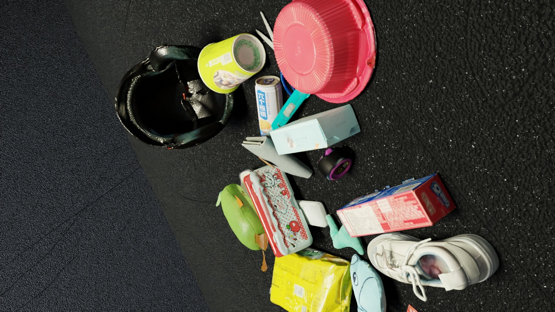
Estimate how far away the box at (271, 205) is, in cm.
89.2
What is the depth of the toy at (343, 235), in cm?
79.5
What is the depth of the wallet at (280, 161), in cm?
83.1
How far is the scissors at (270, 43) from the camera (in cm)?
74.7
